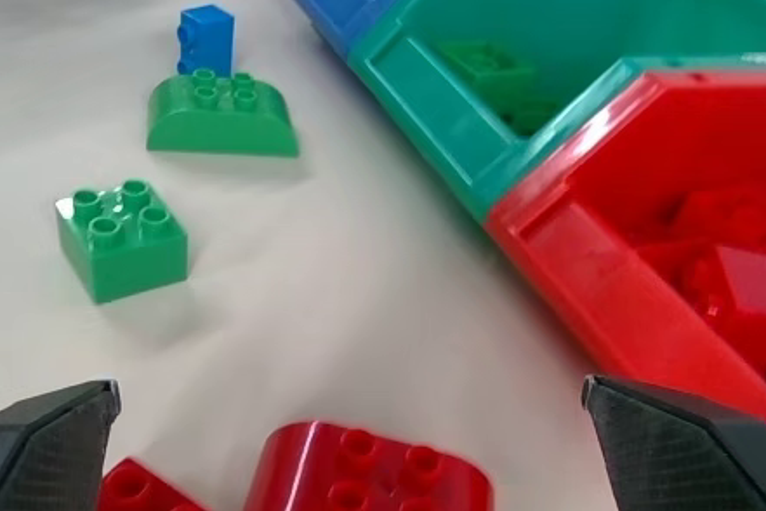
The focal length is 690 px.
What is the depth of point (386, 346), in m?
0.21
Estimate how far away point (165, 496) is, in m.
0.15
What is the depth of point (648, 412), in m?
0.09
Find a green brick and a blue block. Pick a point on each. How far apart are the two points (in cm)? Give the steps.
Green brick: pixel (122, 240), depth ≈ 20.3 cm
Blue block: pixel (204, 32), depth ≈ 29.6 cm
Gap in the image plane ≈ 10.7 cm
Depth gap = 29.6 - 20.3 = 9.3 cm
Total distance = sqrt(gap in the image plane^2 + depth gap^2) = sqrt(10.7^2 + 9.3^2) = 14.2 cm
